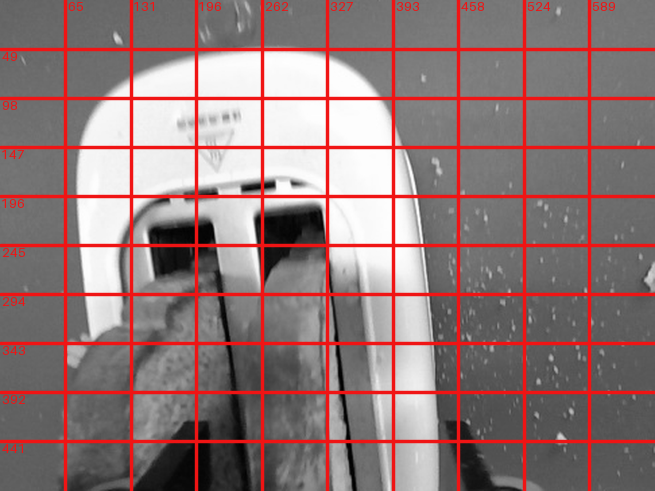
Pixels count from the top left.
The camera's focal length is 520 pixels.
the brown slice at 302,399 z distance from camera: 12.2 centimeters
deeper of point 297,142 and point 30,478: Point 30,478
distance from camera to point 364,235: 18.5 centimeters
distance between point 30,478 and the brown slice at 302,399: 36.8 centimeters
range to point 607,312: 32.4 centimeters
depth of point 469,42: 32.8 centimeters
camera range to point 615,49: 31.5 centimeters
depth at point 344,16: 33.9 centimeters
